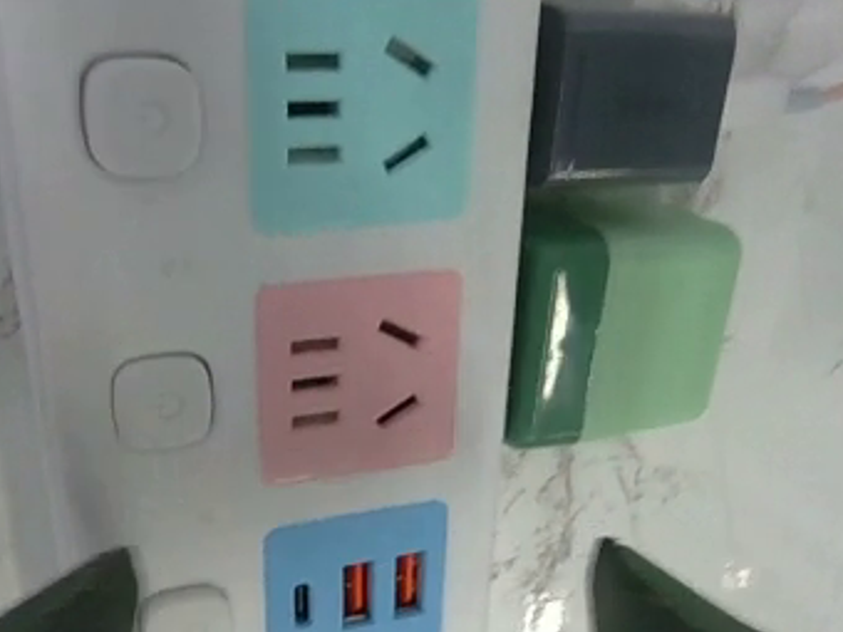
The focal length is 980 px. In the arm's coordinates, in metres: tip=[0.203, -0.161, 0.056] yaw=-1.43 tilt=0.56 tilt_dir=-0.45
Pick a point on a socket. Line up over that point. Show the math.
Socket: at (311, 263)
Spot straight below the gripper: (322, 517)
Gap right in the picture: about -0.001 m
Gap up in the picture: about 0.045 m
Picture right, in the arm's axes = (cos(yaw), sin(yaw)) = (cos(-1.43), sin(-1.43)) = (0.140, -0.990)
Picture up, in the arm's axes = (-sin(yaw), cos(yaw)) = (0.990, 0.140)
Move = gap right * picture right + gap up * picture up = -0.001 * (0.140, -0.990) + 0.045 * (0.990, 0.140) = (0.044, 0.007) m
Goal = tip + move = (0.203, -0.161) + (0.044, 0.007) = (0.247, -0.154) m
Length of the move = sqrt(0.044^2 + 0.007^2) = 0.045 m
Lined up already (within 0.02 m)? 0.045 >= 0.02, so no
